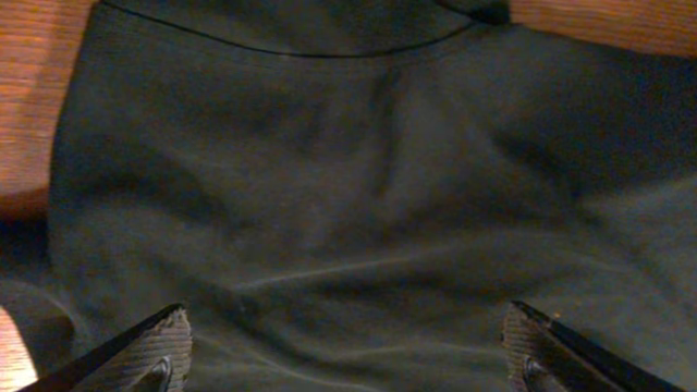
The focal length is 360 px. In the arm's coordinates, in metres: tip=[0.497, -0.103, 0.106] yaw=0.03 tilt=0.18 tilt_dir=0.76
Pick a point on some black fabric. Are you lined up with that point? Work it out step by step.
Black fabric: pixel (346, 179)
Where the gripper would land: (321, 190)
Gap right in the picture ≈ 0.014 m
Gap up in the picture ≈ 0.007 m
Picture right, in the arm's axes = (cos(yaw), sin(yaw)) = (cos(0.03), sin(0.03)) = (1.000, 0.030)
Picture up, in the arm's axes = (-sin(yaw), cos(yaw)) = (-0.030, 1.000)
Move = gap right × picture right + gap up × picture up = 0.014 × (1.000, 0.030) + 0.007 × (-0.030, 1.000) = (0.014, 0.007) m
Target = tip + move = (0.497, -0.103) + (0.014, 0.007) = (0.511, -0.096) m
Length of the move = √(0.014² + 0.007²) = 0.016 m
Lined up (within 0.02 m)? 0.016 < 0.02, so yes
